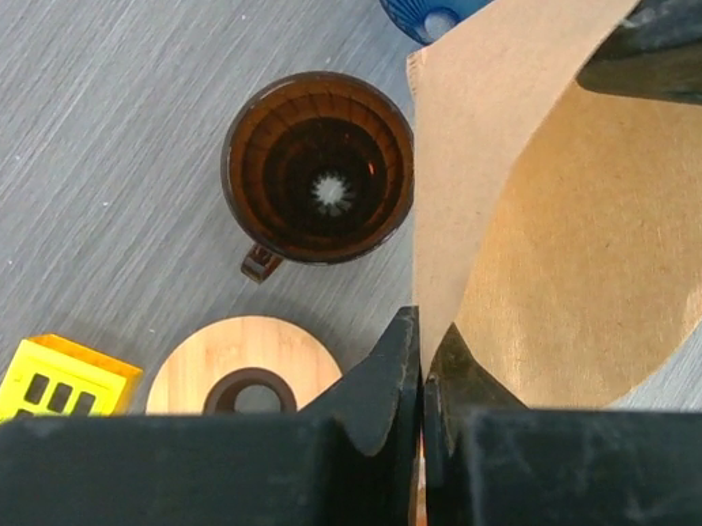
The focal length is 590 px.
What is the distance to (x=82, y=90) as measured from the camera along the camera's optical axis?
411 mm

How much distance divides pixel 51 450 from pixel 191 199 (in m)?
0.385

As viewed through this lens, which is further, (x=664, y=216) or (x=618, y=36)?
(x=664, y=216)

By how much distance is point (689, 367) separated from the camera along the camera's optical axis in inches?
15.36

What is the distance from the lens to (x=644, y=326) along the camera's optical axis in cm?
15.9

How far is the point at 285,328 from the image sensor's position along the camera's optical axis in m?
0.376

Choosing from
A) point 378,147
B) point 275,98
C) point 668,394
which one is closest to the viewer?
point 275,98

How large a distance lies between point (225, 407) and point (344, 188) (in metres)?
0.160

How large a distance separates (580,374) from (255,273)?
214 mm

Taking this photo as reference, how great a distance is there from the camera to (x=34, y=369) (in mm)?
372

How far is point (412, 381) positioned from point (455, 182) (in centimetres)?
3.7

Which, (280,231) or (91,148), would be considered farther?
(91,148)

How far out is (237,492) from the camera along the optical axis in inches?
1.28

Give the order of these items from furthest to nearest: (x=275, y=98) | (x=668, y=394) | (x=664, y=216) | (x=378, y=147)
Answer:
(x=668, y=394) > (x=378, y=147) > (x=275, y=98) > (x=664, y=216)

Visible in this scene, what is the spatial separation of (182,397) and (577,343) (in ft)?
0.894

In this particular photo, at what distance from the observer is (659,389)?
1.281ft

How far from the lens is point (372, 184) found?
1.285ft

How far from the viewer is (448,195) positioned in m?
0.108

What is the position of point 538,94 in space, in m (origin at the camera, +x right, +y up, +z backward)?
(0.029, 0.026, -0.087)

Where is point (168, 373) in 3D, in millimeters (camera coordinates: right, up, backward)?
(-108, -66, -373)

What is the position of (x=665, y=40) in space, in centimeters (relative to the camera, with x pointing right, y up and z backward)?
(3.9, 2.8, -6.8)

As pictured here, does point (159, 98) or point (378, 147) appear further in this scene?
point (159, 98)

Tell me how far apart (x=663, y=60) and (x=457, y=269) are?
46mm
